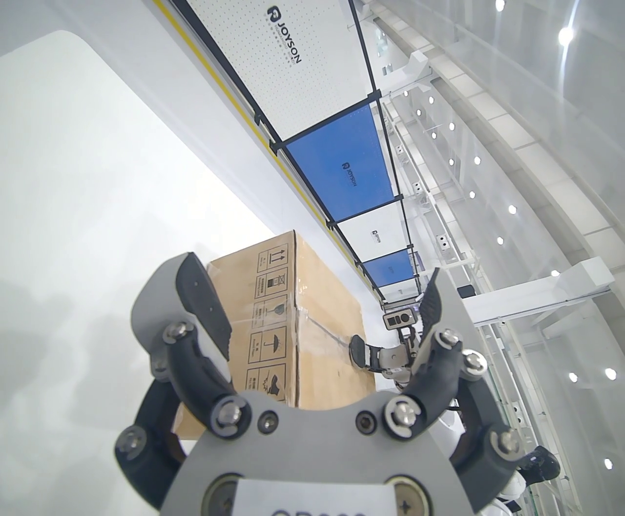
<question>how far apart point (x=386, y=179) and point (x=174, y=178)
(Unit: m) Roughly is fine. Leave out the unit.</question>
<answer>2.91</answer>
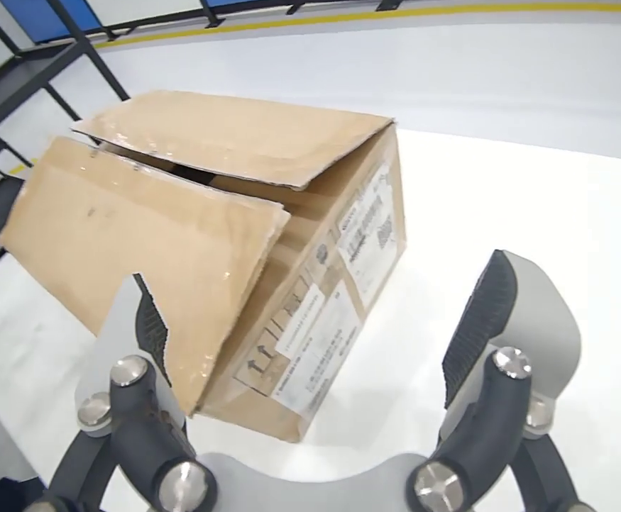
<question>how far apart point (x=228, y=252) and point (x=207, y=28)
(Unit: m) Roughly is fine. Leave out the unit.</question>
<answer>3.22</answer>
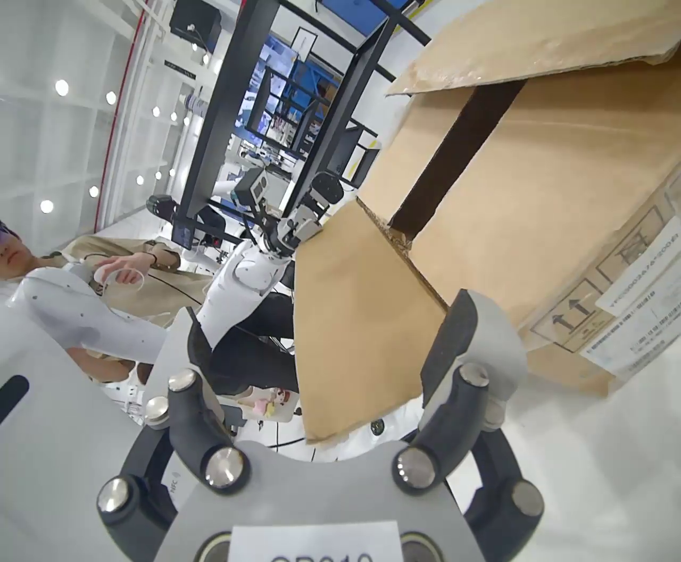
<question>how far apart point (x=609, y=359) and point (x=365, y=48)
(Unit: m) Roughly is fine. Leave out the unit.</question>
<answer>1.06</answer>
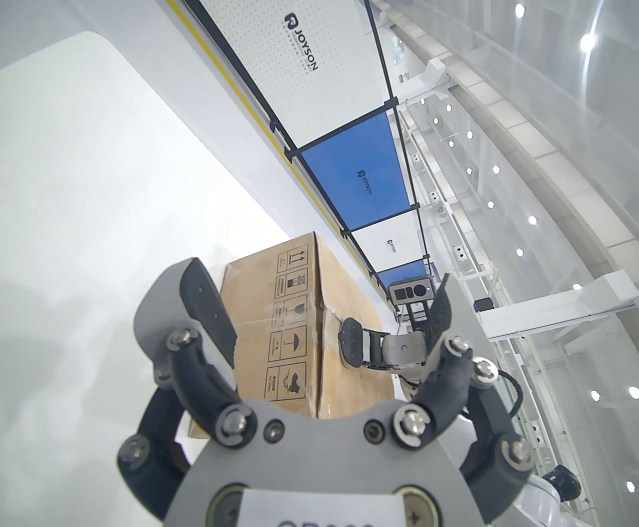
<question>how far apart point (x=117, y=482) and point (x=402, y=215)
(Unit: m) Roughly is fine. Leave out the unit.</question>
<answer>3.44</answer>
